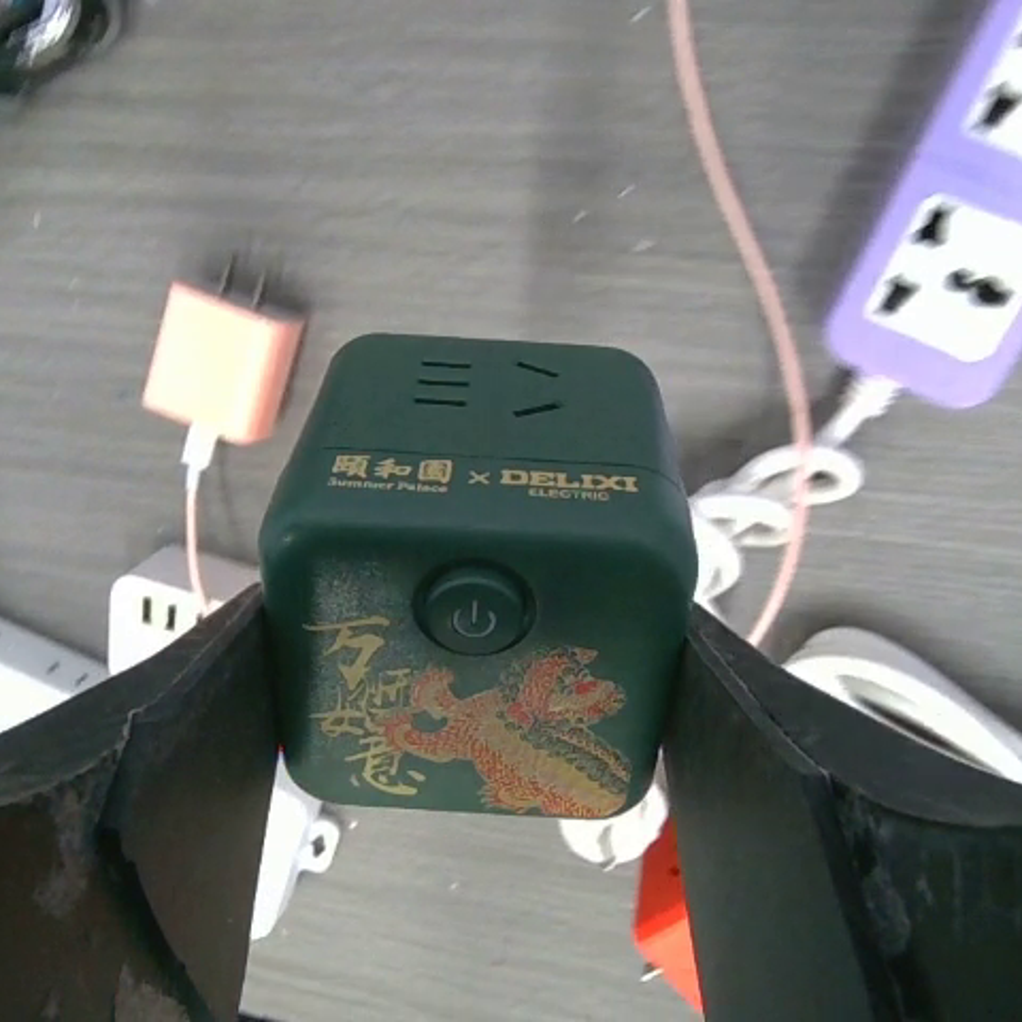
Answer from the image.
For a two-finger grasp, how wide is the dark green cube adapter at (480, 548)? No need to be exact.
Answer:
From the image, the width of the dark green cube adapter at (480, 548) is estimated at 54 mm.
